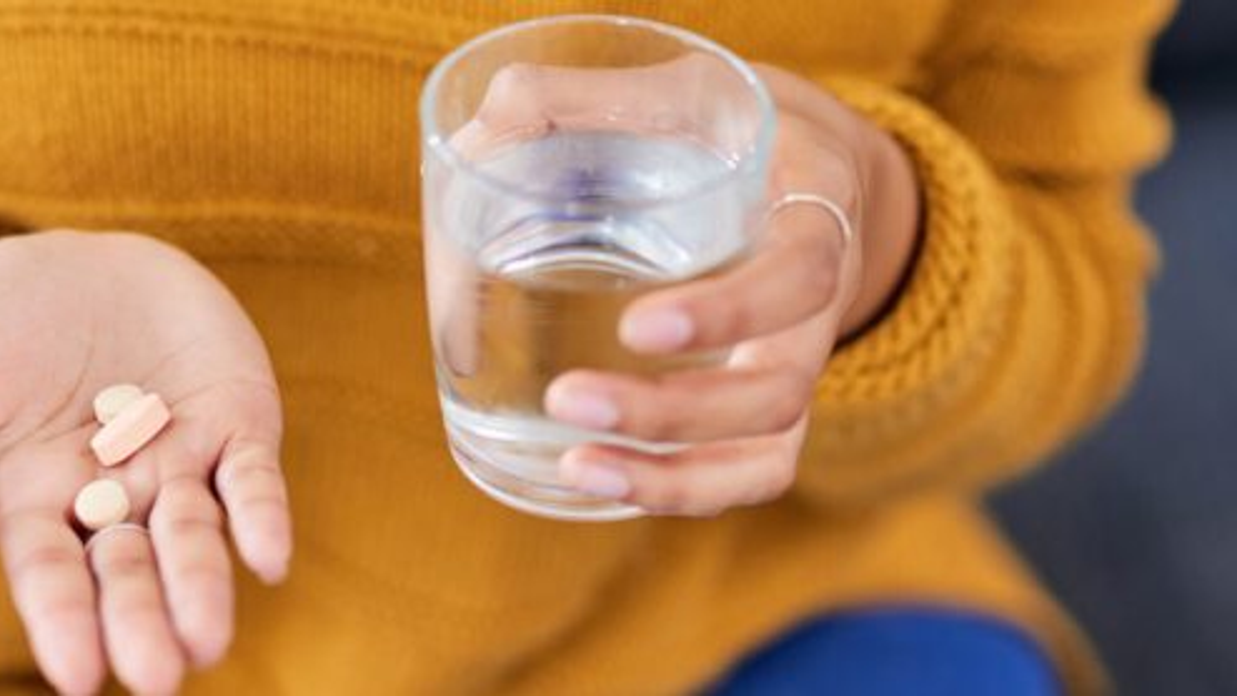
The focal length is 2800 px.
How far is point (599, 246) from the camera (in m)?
0.621
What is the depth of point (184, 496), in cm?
63.2
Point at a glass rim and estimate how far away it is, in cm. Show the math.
Location: (614, 21)
Edge pixels: (419, 106), (772, 111)
Span in pixels = √((772 − 419)² + (111 − 106)²) = 353 px
Real span ≈ 7.8 cm
Distance = focal length × real span ÷ span in pixels = 2800 × 7.8 ÷ 353 = 61.9 cm
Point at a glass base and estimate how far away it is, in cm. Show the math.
Location: (532, 489)
Edge pixels: (449, 451), (637, 516)
Span in pixels = √((637 − 449)² + (516 − 451)²) = 199 px
Real span ≈ 4.9 cm
Distance = focal length × real span ÷ span in pixels = 2800 × 4.9 ÷ 199 = 68.9 cm
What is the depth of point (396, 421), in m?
0.771
